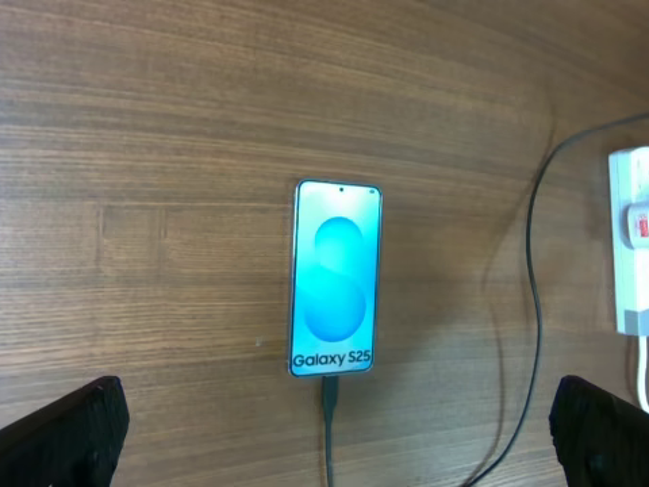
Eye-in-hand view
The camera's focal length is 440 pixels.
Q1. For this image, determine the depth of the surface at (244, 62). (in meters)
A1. Approximately 0.313 meters.

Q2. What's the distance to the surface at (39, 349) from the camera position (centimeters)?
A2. Depth: 27.1 centimeters.

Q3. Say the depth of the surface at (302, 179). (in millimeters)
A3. It's about 331 millimeters away.

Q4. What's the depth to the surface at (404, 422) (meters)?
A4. That's 0.374 meters.

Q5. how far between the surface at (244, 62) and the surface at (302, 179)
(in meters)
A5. Close to 0.091 meters.

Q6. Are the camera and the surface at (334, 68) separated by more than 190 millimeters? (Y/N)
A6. Y

